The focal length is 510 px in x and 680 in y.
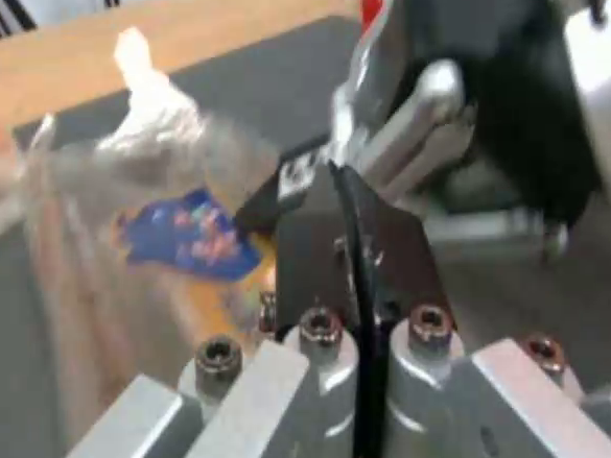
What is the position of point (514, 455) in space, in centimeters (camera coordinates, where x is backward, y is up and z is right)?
(-7.6, -2.5, 3.1)

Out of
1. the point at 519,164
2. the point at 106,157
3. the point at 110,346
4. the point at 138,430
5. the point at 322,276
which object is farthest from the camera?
the point at 106,157

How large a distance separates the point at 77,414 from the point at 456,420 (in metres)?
0.138

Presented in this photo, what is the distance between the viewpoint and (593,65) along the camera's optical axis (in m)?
0.118

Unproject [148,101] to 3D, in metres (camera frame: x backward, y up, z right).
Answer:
(-0.283, 0.054, -0.089)

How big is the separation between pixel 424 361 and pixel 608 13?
7.7cm

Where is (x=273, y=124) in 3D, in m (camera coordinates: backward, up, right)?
(-0.324, 0.051, -0.021)

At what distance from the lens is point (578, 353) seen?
0.185 meters

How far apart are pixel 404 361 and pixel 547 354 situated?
0.028 metres

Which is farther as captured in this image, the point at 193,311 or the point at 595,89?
the point at 193,311

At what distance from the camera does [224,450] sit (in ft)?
0.233

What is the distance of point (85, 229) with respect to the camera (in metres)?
0.238

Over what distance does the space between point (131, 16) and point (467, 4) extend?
50.4cm

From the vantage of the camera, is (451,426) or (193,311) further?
(193,311)

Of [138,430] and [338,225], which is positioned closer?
[138,430]

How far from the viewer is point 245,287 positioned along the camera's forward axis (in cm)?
19.8

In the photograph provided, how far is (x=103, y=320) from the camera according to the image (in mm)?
201

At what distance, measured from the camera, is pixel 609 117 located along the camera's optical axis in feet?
0.393

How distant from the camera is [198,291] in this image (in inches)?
7.83

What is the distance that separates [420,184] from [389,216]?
0.029 m

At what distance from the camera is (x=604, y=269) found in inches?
8.44

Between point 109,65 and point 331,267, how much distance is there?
1.273 feet

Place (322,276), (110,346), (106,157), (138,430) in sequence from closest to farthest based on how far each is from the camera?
(138,430) < (322,276) < (110,346) < (106,157)
